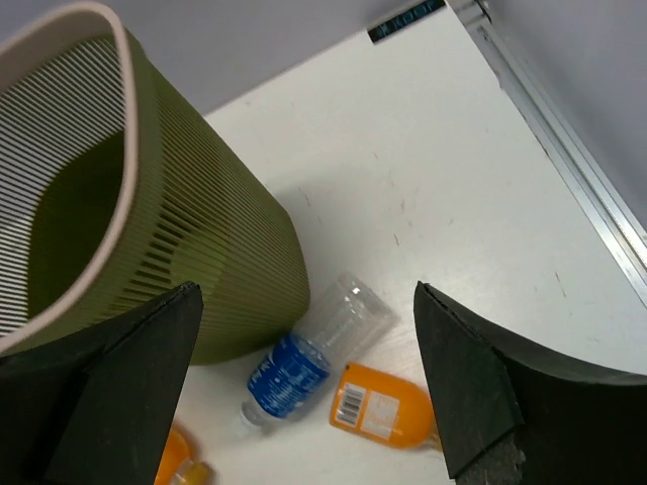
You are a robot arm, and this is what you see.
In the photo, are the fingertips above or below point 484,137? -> below
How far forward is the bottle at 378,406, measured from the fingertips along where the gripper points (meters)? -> 0.033 meters
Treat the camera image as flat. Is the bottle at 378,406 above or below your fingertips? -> below
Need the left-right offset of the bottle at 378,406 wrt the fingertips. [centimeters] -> 5.6 centimeters right
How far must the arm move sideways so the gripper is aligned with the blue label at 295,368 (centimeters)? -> 2.3 centimeters left
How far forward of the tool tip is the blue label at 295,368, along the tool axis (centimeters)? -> 7.7 centimeters
